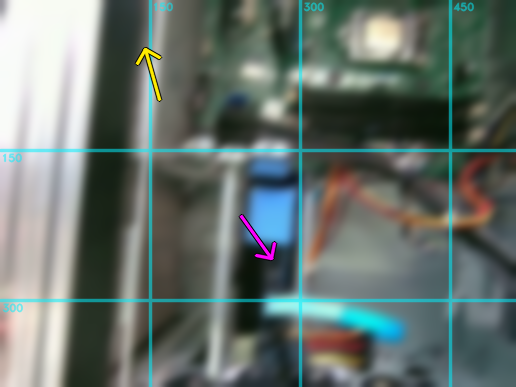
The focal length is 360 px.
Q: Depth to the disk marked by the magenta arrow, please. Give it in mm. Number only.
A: 175
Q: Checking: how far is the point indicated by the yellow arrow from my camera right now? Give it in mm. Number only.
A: 170
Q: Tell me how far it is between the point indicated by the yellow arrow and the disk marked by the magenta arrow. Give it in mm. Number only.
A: 115
